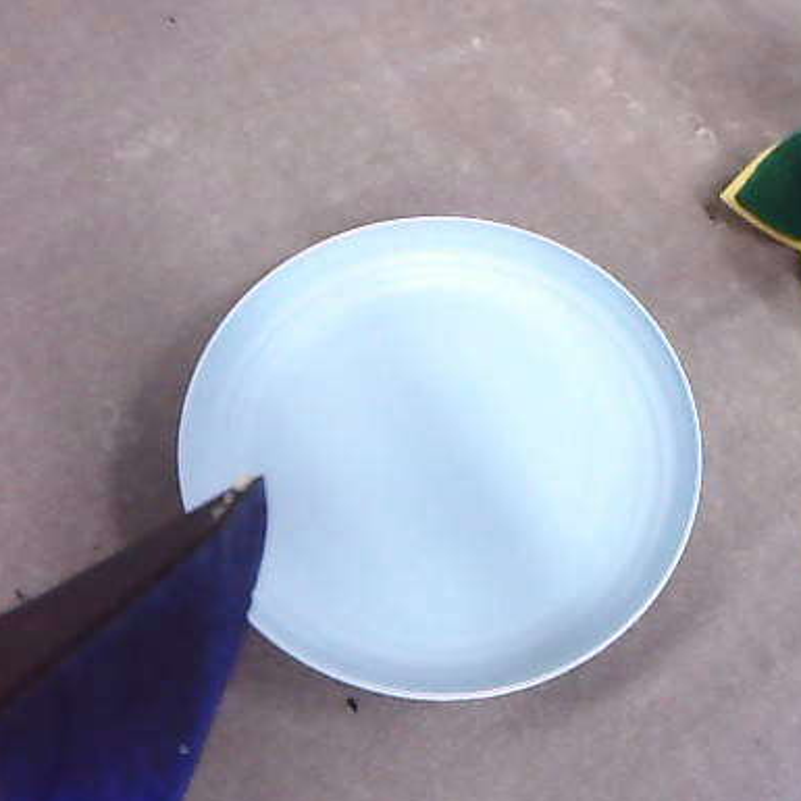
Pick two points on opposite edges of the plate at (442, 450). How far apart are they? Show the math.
Actual size: about 20.4 cm
Edge pixels: (323, 241), (568, 671)
Apparent size = sqrt((568 - 323)^2 + (671 - 241)^2) = 495 px
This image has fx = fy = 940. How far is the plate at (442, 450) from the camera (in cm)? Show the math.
Distance from the camera = focal length * actual size / apparent size = 940 * 20.4 / 495 = 38.7 cm
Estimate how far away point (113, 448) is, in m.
0.374
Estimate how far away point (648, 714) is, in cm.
7.0
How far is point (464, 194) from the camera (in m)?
0.469
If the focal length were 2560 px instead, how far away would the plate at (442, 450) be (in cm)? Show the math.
Distance from the camera = focal length * actual size / apparent size = 2560 * 20.4 / 495 = 105.5 cm
